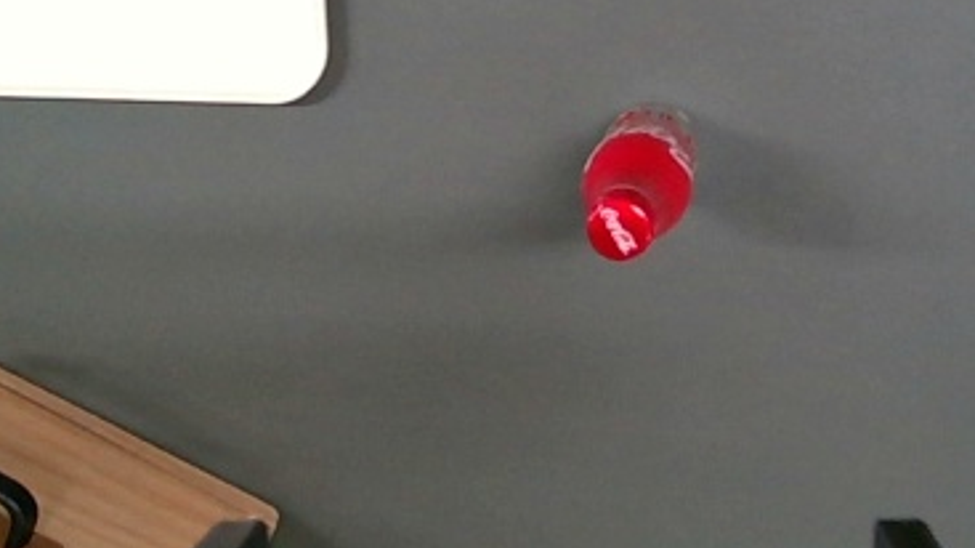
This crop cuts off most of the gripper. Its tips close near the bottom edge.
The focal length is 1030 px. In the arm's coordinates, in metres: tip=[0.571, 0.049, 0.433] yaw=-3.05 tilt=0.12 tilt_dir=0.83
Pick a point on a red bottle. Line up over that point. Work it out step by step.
Red bottle: pixel (641, 171)
Spot straight below the gripper: (671, 149)
Gap right in the picture ≈ -0.011 m
Gap up in the picture ≈ -0.003 m
Picture right, in the arm's axes = (cos(yaw), sin(yaw)) = (cos(-3.05), sin(-3.05)) = (-0.996, -0.091)
Picture up, in the arm's axes = (-sin(yaw), cos(yaw)) = (0.091, -0.996)
Move = gap right * picture right + gap up * picture up = -0.011 * (-0.996, -0.091) + (-0.003) * (0.091, -0.996) = (0.011, 0.004) m
Goal = tip + move = (0.571, 0.049) + (0.011, 0.004) = (0.582, 0.053) m
Distance to move = sqrt(0.011^2 + 0.004^2) = 0.012 m
Already lined up (within 0.02 m)? 0.012 < 0.02, so yes
